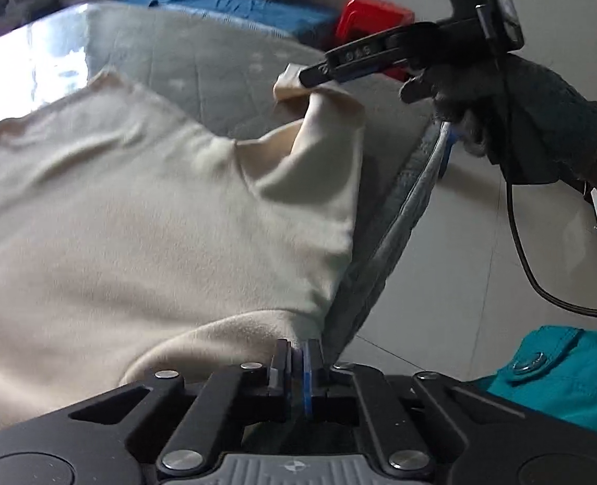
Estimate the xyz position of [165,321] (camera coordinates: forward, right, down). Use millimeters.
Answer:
(186, -68, 40)

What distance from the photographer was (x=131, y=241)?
0.712ft

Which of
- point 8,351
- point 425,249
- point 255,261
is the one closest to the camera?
point 8,351

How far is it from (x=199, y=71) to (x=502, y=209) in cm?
150.6

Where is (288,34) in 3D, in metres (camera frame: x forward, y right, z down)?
(1.476, -0.042, -0.885)

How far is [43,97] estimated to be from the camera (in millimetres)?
326

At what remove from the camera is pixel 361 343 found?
0.993 meters

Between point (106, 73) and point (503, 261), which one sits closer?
point (106, 73)

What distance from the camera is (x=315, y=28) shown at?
159.8 cm

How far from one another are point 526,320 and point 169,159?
1259 mm

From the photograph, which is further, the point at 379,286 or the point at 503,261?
the point at 503,261

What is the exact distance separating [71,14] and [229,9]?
1.293 metres

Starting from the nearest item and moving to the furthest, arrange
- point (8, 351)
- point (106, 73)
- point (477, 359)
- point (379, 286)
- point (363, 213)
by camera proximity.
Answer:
1. point (8, 351)
2. point (379, 286)
3. point (363, 213)
4. point (106, 73)
5. point (477, 359)

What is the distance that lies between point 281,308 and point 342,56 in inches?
7.64

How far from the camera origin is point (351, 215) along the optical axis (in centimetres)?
25.8

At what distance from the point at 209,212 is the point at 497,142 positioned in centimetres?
21.6

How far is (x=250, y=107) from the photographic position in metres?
0.356

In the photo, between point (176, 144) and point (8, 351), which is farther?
point (176, 144)

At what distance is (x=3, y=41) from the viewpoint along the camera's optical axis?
1.441 ft

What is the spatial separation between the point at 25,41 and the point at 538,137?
689 mm

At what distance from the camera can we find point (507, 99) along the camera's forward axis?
0.766 feet

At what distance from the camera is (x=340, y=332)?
21.0 cm

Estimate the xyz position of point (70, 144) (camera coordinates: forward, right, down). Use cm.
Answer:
(26.8, -18.5, -8.1)
